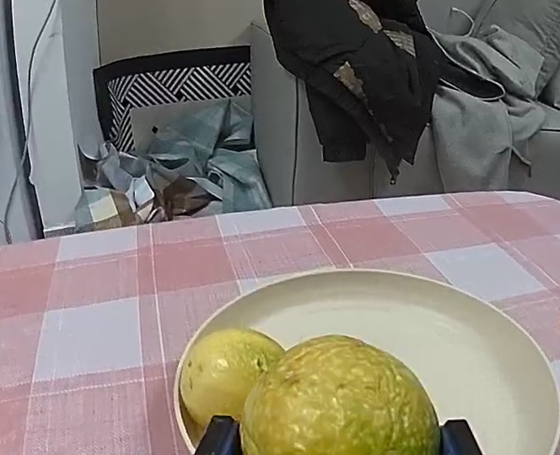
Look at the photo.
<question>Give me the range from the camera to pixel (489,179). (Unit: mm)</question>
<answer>around 1174 millimeters</answer>
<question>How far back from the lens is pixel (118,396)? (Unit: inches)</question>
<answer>around 10.7 inches</answer>
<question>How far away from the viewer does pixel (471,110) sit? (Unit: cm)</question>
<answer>around 115.3 centimeters</answer>
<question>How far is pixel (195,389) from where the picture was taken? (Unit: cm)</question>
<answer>around 22.0 centimeters</answer>
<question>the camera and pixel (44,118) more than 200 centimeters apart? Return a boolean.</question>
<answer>false</answer>
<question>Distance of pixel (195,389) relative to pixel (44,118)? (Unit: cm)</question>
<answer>around 118.1 centimeters</answer>
